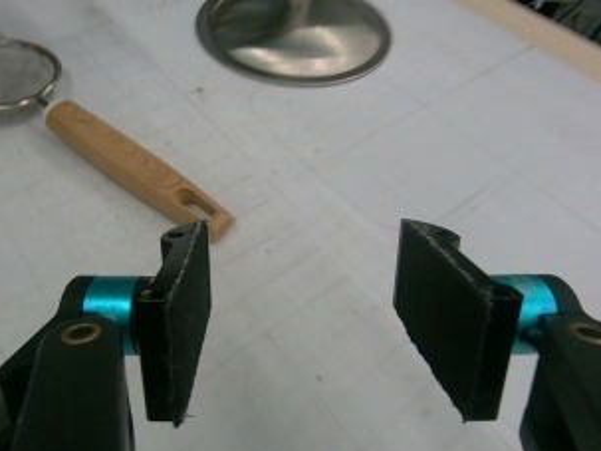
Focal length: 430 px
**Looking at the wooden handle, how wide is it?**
about 2.1cm

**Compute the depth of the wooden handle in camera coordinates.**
about 21.9cm

